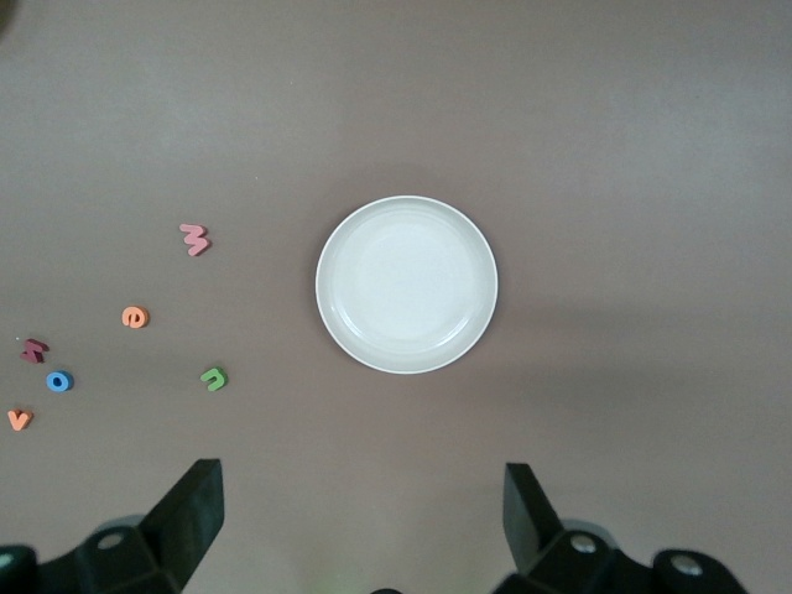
**By how much, and which way, is the plate near (405, 271) off to the side of the gripper, in meters? Answer in JSON. Count left as positive.**
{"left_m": -0.021}

**Tool tip moves 0.8 m along its heading. Still short of the plate near (405, 271) afterwards? Answer in JSON.**
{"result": false}

**Find how much the plate near (405, 271) is above or below the end effector axis, per the wrist camera. [meters] Answer in JSON. Count up as positive.**
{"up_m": 0.046}

